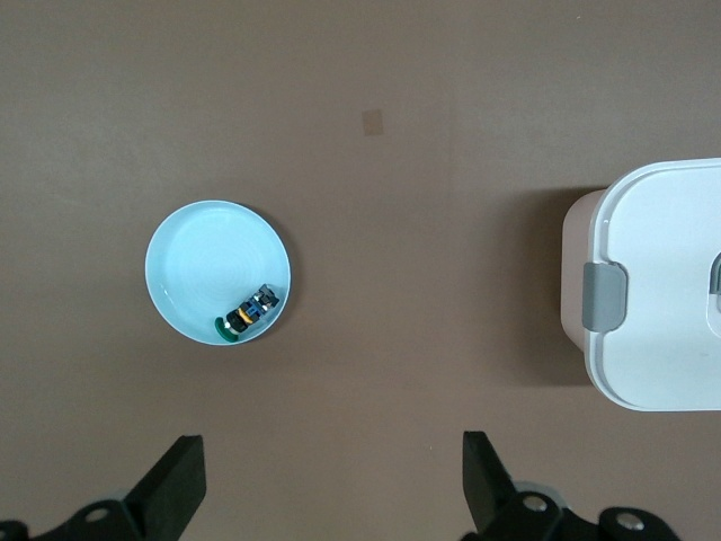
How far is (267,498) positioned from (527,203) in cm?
53.3

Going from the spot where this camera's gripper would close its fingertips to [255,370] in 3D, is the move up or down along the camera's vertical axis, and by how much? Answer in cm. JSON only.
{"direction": "down", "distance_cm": 6.4}

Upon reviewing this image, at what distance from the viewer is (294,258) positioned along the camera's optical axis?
55.6 centimetres

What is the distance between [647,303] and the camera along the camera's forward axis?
0.40 metres

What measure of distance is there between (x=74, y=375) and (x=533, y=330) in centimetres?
61.9

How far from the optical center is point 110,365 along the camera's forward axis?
58.9cm

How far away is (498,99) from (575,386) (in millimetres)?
378

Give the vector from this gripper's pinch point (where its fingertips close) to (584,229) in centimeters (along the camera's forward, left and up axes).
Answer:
(26.2, -22.6, 10.8)

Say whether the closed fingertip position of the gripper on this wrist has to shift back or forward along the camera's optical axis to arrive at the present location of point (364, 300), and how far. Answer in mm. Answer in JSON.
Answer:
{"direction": "forward", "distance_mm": 398}

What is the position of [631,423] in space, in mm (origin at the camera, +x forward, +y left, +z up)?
(578, -357, -197)

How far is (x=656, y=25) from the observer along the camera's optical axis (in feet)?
1.63

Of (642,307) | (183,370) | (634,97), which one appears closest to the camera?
(642,307)

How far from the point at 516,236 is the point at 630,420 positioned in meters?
0.30

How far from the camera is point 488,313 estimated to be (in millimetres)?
560

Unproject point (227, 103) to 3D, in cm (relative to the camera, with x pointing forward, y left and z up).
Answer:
(52.7, 16.6, 20.9)

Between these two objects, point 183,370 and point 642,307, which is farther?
point 183,370

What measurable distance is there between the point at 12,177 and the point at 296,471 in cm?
53.5

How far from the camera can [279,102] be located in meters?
0.53

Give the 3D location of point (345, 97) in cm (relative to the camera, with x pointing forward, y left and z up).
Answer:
(52.1, 2.2, 21.3)

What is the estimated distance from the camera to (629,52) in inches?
19.79

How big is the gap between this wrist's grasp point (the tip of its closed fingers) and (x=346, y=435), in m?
0.46

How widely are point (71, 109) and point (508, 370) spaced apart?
0.64 m

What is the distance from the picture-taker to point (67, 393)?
59.8 centimetres

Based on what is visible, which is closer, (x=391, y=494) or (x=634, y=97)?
(x=634, y=97)

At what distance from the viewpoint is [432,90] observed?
517 mm

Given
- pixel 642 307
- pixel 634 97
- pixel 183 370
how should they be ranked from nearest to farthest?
pixel 642 307 < pixel 634 97 < pixel 183 370

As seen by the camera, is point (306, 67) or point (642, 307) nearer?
point (642, 307)
